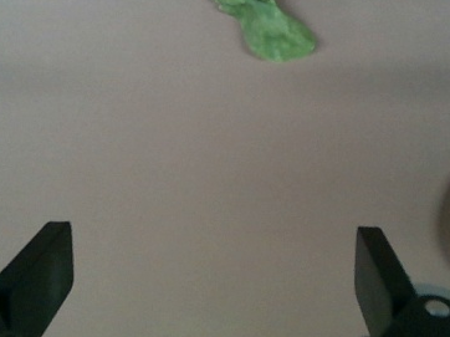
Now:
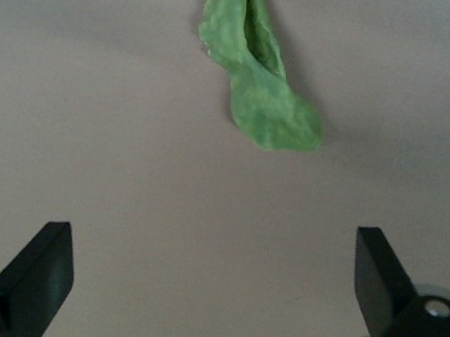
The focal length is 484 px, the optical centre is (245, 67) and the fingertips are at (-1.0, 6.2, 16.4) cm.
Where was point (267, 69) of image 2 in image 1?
[262, 1]
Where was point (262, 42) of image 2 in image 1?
out of view
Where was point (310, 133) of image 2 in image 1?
[304, 39]
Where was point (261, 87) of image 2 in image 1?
[261, 15]
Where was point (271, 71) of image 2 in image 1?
[265, 2]
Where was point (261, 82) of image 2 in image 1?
[260, 12]
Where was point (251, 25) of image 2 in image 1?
out of view
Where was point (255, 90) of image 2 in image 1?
[258, 19]
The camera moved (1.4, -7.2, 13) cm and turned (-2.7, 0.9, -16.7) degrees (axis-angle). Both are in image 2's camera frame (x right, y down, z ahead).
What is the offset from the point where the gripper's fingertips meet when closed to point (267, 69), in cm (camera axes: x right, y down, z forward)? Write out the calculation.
Same point in image 1: (262, 1)
Lens distortion: small
With the camera's turn undone = (262, 1) rotated by (2.7, -0.9, 16.7) degrees = (276, -15)
Shift in y = -15 - 69 = -84 px
Pixels from centre = -15 - 67 = -82 px
Depth = (focal length * move down - pixels from centre * move ahead) / shift = (484 * (-7.2) - (-82) * 13) / (-84) = (-3484.8 - (-1066)) / (-84) = -2418.8 / (-84) = 28.8 cm
Right of the camera = (x - centre x) * depth / focal length = (267 - 245) * 28.8 / 484 = 1.3 cm
Down from the camera = (y - centre y) * depth / focal length = (69 - 67) * 28.8 / 484 = 0.1 cm
Offset = (right, down, depth) - fingertips = (1.3, 0.1, 28.8) - (-1.0, 6.2, 16.4) = (2.3, -6.1, 12.4) cm
Between the fingers? no
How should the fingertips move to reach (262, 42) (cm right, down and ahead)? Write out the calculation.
Same point in image 1: out of view, so can't triangulate
Estimated depth ≈ 29.4 cm
Right of the camera = (x - centre x) * depth / focal length = (262 - 245) * 29.4 / 484 = 1.0 cm
Down from the camera = (y - centre y) * depth / focal length = (42 - 67) * 29.4 / 484 = -1.5 cm
Offset = (right, down, depth) - fingertips = (1.0, -1.5, 29.4) - (-1.0, 6.2, 16.4) = (2.0, -7.7, 13.0) cm
Between the fingers? no
